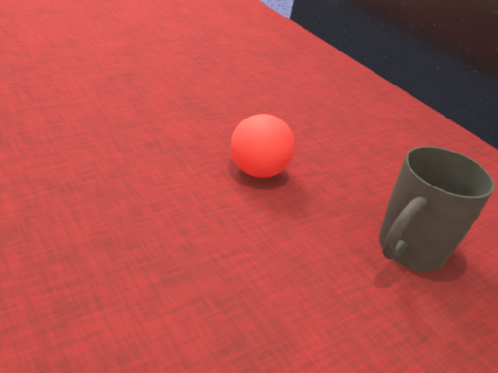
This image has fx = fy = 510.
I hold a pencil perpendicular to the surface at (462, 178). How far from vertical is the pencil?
Around 88 degrees.
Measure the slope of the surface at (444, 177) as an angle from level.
Around 88 degrees.
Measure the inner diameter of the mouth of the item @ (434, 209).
Around 74 mm.
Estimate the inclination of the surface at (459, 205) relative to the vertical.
Around 1 degree.
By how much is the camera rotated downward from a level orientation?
Around 36 degrees.
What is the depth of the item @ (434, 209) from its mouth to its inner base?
Around 86 mm.
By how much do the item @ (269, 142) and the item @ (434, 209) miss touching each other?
Around 108 mm.
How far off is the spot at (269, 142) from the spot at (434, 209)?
Around 168 mm.
